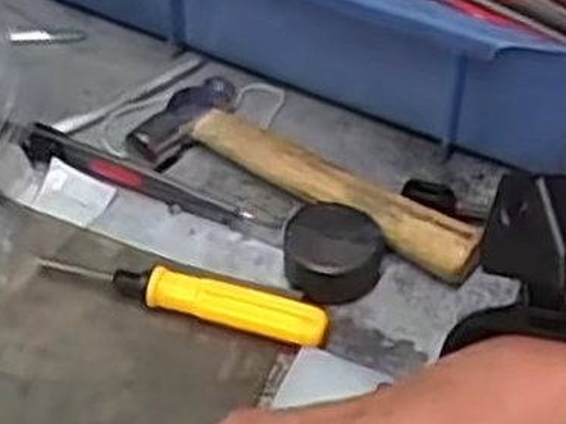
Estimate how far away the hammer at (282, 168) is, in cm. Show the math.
Edge pixels: (137, 126), (476, 262)
Physical span across the line of sight ≈ 16.2 cm
Span in pixels = √((476 − 137)² + (262 − 126)²) = 365 px
Focal length ≈ 1070 px
Distance from the camera = focal length × physical span ÷ span in pixels = 1070 × 16.2 ÷ 365 = 47.5 cm
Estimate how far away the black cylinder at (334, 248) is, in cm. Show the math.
Edge pixels: (331, 203), (331, 306)
Physical span across the line of sight ≈ 4.2 cm
Span in pixels = 306 − 203 = 103 px
Distance from the camera = focal length × physical span ÷ span in pixels = 1070 × 4.2 ÷ 103 = 43.6 cm
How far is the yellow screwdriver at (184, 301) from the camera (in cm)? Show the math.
Edge pixels: (39, 259), (327, 337)
Physical span across the line of sight ≈ 11.4 cm
Span in pixels = √((327 − 39)² + (337 − 259)²) = 298 px
Distance from the camera = focal length × physical span ÷ span in pixels = 1070 × 11.4 ÷ 298 = 40.9 cm
